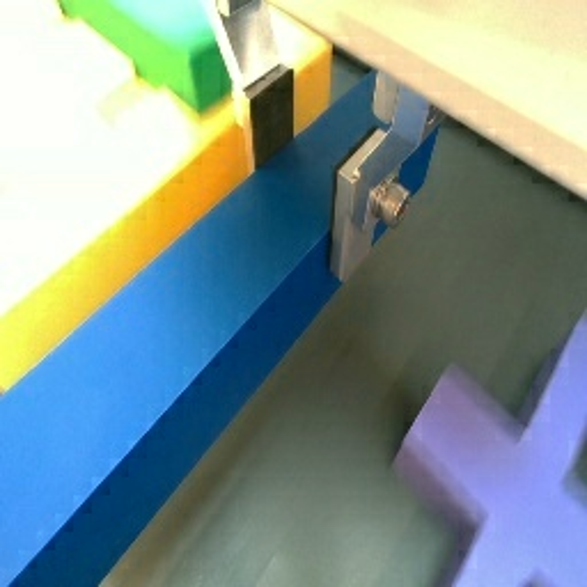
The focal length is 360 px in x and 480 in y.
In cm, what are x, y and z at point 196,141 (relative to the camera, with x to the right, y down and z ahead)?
(-4.8, -6.0, 18.7)

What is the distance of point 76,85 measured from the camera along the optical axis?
0.706ft

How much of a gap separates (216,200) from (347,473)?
5.15 inches

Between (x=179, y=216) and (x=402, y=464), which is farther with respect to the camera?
(x=179, y=216)

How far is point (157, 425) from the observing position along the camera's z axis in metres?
0.09

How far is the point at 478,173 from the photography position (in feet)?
0.83

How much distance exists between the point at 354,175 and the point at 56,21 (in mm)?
275

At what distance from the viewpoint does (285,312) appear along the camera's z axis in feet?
0.40

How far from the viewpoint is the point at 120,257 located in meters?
0.17

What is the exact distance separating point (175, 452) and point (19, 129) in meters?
0.18

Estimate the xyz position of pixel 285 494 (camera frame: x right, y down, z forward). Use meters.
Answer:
(-0.001, 0.067, 0.158)

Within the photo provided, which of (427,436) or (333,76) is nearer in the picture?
(427,436)

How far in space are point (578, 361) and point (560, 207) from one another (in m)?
0.12

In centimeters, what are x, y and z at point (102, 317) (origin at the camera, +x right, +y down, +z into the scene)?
(-5.6, 0.6, 10.9)

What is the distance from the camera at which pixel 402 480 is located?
159 mm

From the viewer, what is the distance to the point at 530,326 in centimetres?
19.5

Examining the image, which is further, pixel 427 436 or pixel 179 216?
pixel 179 216

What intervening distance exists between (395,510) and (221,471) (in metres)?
0.08

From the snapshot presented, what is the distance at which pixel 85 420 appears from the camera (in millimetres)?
93

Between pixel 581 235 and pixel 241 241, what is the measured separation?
0.23 meters

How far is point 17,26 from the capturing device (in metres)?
0.25

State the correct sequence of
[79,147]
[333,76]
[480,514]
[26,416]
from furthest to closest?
[333,76] → [79,147] → [480,514] → [26,416]

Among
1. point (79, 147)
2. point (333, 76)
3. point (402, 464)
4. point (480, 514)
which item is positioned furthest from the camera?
point (333, 76)
